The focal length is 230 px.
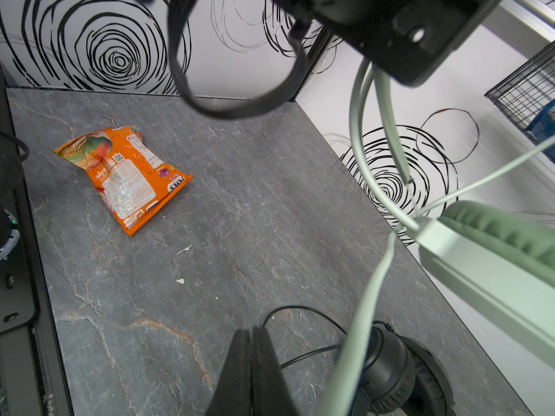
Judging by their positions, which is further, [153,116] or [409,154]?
[409,154]

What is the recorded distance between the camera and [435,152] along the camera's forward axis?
2.065 feet

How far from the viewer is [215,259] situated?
0.35 meters

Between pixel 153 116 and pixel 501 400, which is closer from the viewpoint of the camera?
pixel 153 116

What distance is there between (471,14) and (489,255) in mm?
102

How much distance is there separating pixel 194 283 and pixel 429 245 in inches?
10.95

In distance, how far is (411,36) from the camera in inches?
4.29

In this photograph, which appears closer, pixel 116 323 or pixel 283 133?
pixel 116 323

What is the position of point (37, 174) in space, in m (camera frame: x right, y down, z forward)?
(-0.324, -0.043, 0.275)

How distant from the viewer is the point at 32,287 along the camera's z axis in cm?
21.5

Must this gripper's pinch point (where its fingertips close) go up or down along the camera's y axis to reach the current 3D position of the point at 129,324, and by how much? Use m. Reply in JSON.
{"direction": "down", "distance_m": 0.078}

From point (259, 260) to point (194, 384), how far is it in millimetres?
184

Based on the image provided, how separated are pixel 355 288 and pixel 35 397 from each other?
1.563ft

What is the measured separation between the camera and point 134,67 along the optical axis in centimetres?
46.2

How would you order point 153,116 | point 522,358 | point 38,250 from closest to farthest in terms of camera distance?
point 38,250 < point 153,116 < point 522,358

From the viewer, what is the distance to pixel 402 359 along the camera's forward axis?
0.32 m

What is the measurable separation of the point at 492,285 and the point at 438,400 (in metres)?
0.30

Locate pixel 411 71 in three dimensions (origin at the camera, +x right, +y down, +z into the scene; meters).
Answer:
(0.059, -0.058, 0.113)

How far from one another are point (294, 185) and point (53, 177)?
437mm

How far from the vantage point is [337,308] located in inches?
17.13

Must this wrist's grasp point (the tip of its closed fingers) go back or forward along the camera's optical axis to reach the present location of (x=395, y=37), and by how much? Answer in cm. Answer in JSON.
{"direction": "forward", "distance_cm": 1.8}

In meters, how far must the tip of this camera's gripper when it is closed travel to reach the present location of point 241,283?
0.27

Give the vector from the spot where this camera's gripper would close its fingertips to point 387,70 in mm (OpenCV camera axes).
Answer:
(65, -111, 24)

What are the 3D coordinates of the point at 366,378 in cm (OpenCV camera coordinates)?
(10.8, 19.9, 30.9)

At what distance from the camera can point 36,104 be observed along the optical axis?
319 mm

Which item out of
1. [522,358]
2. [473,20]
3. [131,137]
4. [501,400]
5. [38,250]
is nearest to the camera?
[473,20]

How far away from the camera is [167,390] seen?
0.24 m
